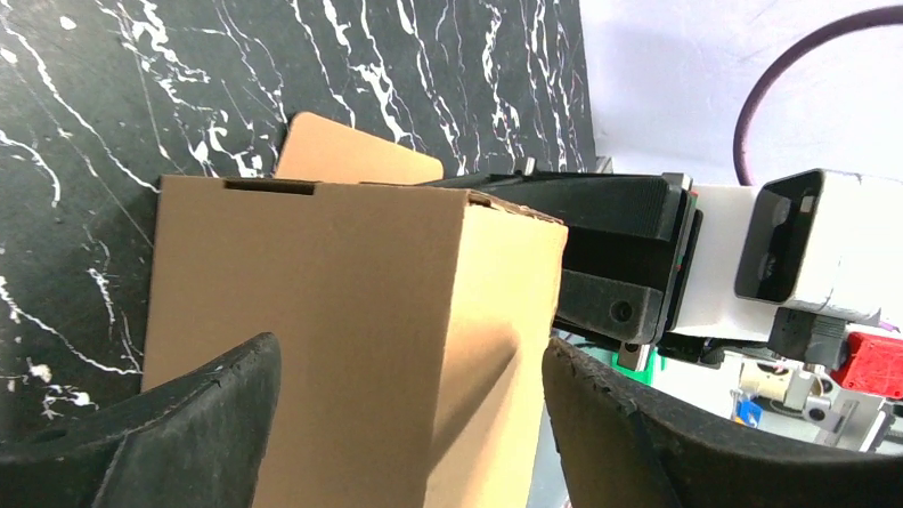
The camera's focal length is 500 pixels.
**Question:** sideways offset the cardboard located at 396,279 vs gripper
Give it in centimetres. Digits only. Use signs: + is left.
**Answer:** 0.3

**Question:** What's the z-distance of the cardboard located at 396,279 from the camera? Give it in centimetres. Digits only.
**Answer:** 13.2

